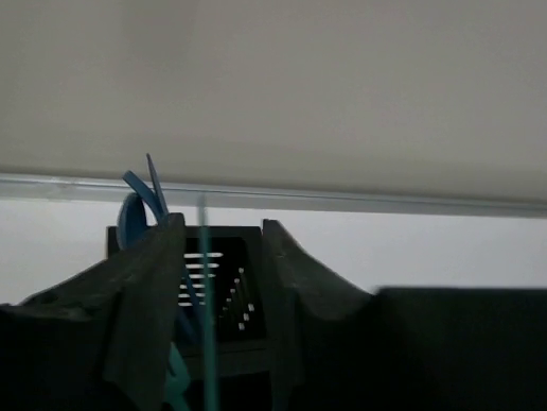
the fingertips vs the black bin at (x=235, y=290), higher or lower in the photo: higher
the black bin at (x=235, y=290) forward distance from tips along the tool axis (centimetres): 4.9
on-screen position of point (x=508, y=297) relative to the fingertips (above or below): below
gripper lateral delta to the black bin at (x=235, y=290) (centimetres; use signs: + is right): 0.4
